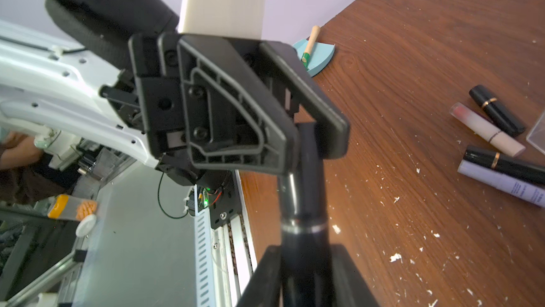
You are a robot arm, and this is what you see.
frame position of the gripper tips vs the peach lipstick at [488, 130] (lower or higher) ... lower
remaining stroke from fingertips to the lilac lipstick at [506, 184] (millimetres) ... 134
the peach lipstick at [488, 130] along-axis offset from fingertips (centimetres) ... 19
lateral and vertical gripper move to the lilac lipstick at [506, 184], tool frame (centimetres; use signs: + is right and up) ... (24, -7)
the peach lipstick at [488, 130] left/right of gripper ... right
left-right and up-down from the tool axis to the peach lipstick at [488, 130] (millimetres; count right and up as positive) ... (251, -31)
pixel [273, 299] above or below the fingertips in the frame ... below
